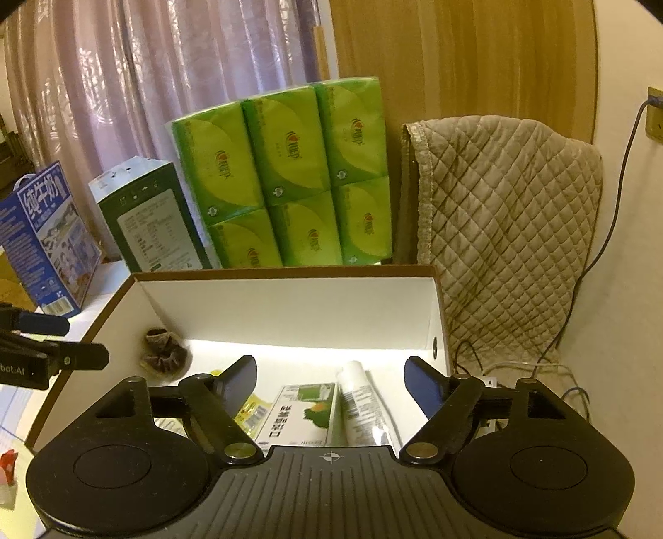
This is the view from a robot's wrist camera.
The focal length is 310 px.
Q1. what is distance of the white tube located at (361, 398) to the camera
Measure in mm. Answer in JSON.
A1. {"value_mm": 270}

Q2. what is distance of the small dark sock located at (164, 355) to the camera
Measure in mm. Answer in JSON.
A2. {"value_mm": 339}

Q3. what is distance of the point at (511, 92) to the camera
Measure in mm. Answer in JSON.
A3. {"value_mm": 377}

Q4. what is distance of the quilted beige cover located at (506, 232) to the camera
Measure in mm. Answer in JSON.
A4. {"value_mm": 482}

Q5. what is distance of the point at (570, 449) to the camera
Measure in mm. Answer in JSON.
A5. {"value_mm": 47}

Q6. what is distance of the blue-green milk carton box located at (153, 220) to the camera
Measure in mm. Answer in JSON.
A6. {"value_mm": 392}

